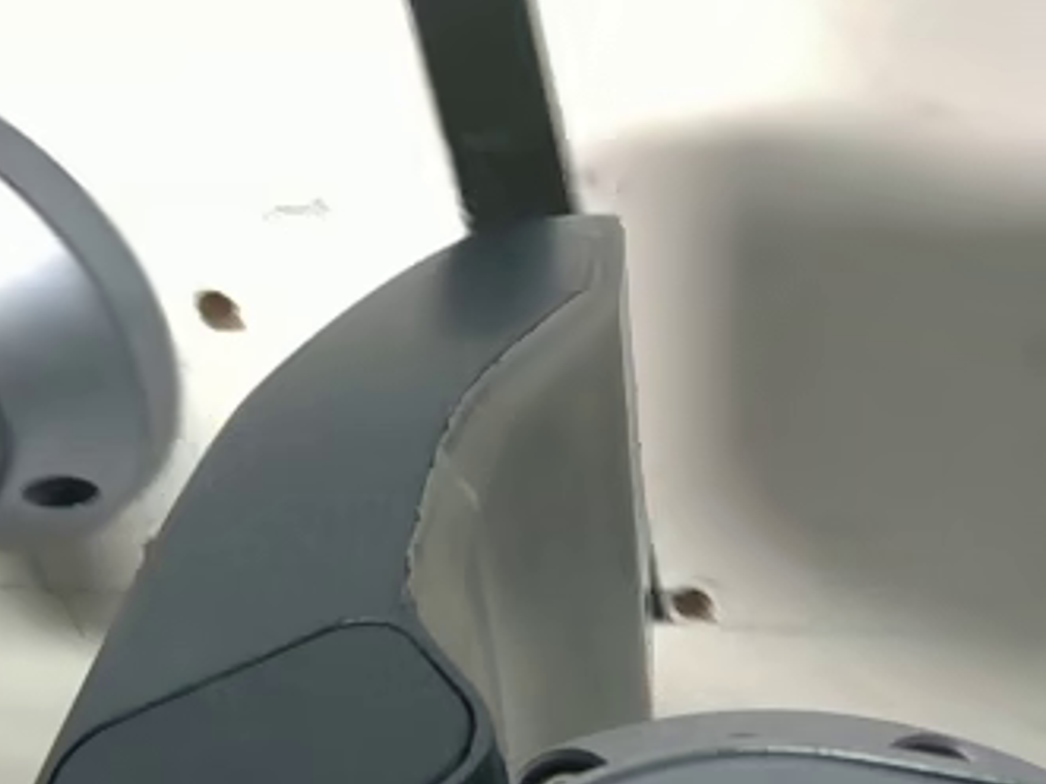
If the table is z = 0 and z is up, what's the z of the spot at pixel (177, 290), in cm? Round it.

0 cm

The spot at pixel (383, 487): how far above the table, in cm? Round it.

11 cm

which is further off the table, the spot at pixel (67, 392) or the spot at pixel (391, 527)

the spot at pixel (391, 527)

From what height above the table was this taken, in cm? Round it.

17 cm

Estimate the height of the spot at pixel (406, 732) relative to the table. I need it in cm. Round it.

13 cm

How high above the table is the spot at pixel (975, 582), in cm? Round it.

0 cm

